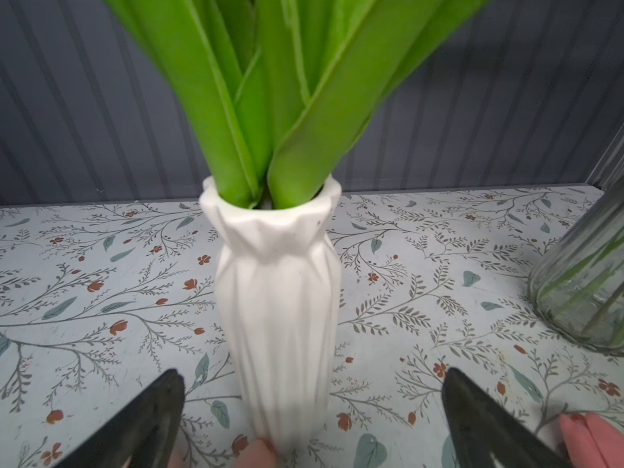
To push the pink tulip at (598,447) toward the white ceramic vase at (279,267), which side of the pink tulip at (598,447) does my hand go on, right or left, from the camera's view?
right
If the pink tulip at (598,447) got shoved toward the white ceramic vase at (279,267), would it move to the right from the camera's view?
no
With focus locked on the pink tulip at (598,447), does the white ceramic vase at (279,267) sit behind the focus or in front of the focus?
in front of the focus
